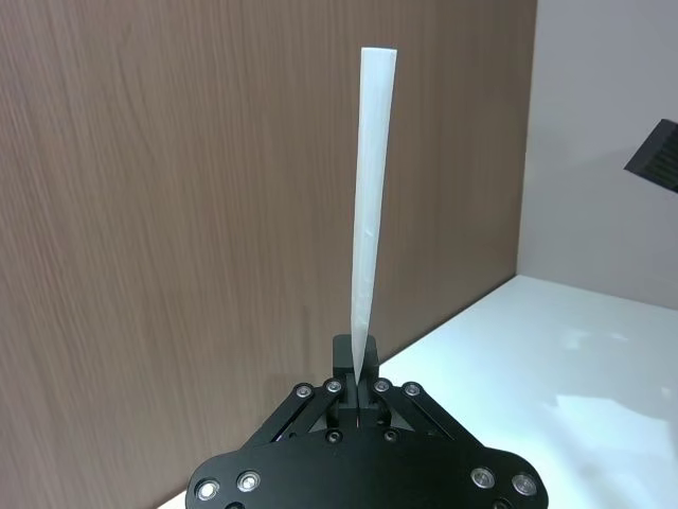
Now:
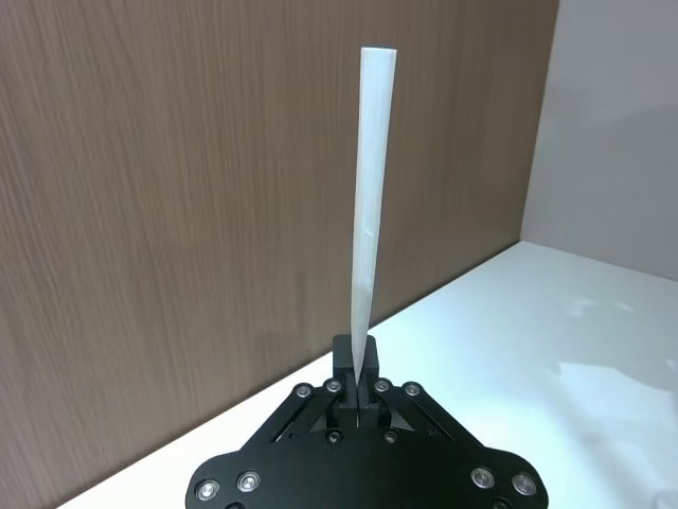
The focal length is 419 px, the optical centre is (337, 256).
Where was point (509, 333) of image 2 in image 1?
[507, 367]
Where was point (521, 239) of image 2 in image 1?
[518, 273]
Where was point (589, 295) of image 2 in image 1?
[585, 326]
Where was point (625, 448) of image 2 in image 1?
[622, 479]
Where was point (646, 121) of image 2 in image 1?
[625, 158]
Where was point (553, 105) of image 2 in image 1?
[537, 146]
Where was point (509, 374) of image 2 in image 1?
[507, 409]
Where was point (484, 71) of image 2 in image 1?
[468, 121]
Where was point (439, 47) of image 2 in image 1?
[423, 105]
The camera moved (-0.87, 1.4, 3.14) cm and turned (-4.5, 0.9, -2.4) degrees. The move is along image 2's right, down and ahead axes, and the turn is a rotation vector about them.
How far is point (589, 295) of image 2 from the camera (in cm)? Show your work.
Same point in image 1: (585, 326)
Lens distortion: small
With the camera's turn undone = (585, 326) rotated by (4.5, -0.9, 2.4) degrees = (571, 302)
Parallax in x = 571 - 589 = -18 px
Pixels from centre = 571 - 337 = 234 px
Depth = (focal length * move right - pixels from centre * move ahead) / parallax = (419 * (-0.87) - 234 * 3.14) / (-18) = (-364.53 - 734.76) / (-18) = -1099.29 / (-18) = 61.1 cm
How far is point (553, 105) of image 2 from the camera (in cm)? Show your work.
Same point in image 1: (537, 146)
Lens distortion: small
With the camera's turn undone = (537, 146) rotated by (4.5, -0.9, 2.4) degrees = (539, 120)
Parallax in y = 120 - 105 = 15 px
Pixels from centre = 120 - 256 = -136 px
Depth = (focal length * move down - pixels from centre * move ahead) / parallax = (419 * 1.4 - (-136) * 3.14) / 15 = (586.6 - (-427.04)) / 15 = 1013.64 / 15 = 67.6 cm
